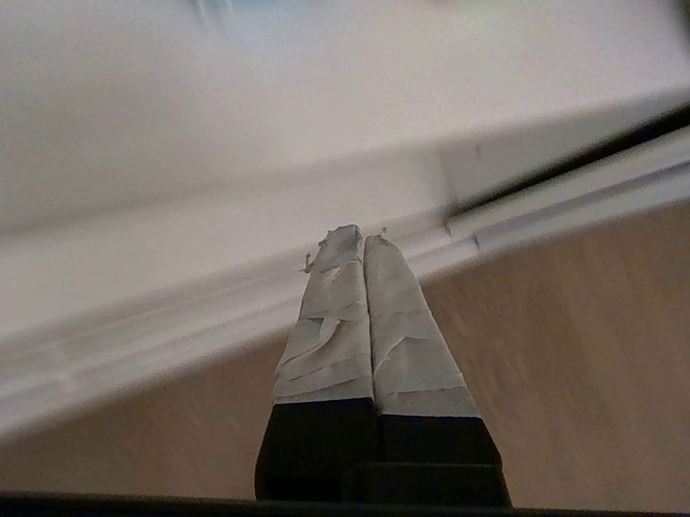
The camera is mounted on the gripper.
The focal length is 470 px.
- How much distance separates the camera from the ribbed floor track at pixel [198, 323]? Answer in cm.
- It's roughly 61.5 centimetres from the lens.
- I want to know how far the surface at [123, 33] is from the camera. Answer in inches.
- About 8.5 inches from the camera.
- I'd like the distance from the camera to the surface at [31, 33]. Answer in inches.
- Maybe 7.7 inches.
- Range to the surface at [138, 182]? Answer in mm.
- 200 millimetres from the camera.
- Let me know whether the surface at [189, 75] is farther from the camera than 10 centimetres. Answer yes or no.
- Yes.
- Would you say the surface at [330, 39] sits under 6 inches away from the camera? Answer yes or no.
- No.
